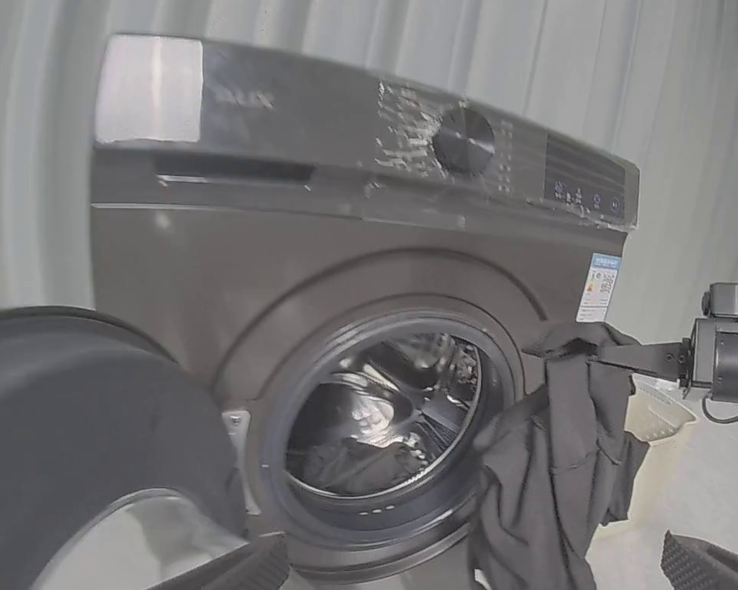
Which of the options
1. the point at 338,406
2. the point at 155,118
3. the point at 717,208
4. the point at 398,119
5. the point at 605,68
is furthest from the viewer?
the point at 717,208

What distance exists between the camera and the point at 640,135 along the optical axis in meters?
1.129

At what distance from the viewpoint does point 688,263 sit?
1.457 metres

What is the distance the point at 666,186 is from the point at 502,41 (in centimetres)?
91.6

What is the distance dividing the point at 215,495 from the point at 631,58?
1518mm

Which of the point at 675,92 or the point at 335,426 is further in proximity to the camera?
the point at 675,92

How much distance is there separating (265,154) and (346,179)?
68 mm

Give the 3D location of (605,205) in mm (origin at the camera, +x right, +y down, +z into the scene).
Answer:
(278, -116, 426)

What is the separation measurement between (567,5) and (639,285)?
1057 millimetres

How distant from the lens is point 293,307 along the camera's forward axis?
35.7cm

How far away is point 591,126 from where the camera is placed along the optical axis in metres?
1.052

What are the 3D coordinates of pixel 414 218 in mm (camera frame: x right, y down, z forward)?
(39, -69, 357)

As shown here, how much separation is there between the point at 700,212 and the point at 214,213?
193.8 cm

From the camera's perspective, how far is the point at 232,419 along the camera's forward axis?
1.199ft

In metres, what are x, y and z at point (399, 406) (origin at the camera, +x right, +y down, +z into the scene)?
(0.057, 0.228, 0.800)

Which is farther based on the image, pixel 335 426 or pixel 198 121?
pixel 335 426

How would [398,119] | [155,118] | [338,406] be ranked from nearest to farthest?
[155,118] → [398,119] → [338,406]

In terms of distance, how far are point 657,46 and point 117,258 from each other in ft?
5.299

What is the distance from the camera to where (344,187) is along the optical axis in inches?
12.91

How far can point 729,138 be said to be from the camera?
1330 mm

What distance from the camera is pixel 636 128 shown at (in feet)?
3.662

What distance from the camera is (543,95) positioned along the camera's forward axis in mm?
971
